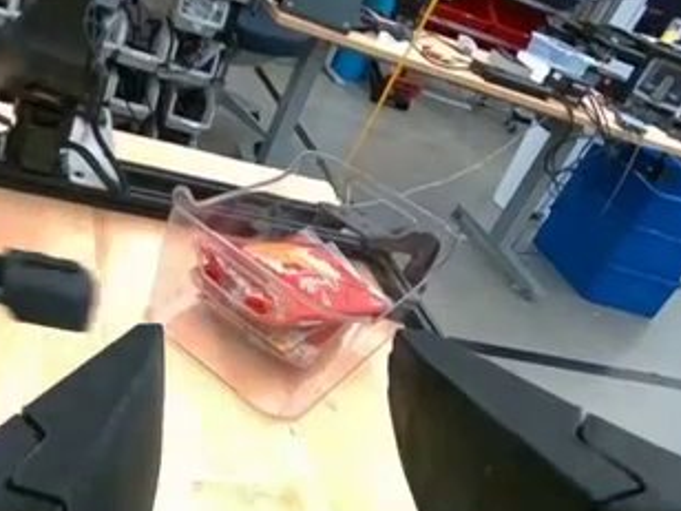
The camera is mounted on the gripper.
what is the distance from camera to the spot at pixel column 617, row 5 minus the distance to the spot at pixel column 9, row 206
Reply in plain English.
Compared with the spot at pixel column 9, row 206, the spot at pixel column 617, row 5 is farther from the lens by 5.05 m.

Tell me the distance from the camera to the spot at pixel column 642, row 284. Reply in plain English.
The spot at pixel column 642, row 284 appears at a camera distance of 3.59 m.

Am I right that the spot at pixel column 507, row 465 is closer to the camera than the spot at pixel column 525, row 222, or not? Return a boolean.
true

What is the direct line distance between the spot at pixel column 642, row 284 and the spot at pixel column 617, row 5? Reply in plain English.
Measured in 3D, the distance from the spot at pixel column 642, row 284 to the spot at pixel column 617, row 5 is 2.94 m.

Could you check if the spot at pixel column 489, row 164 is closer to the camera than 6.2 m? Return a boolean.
true

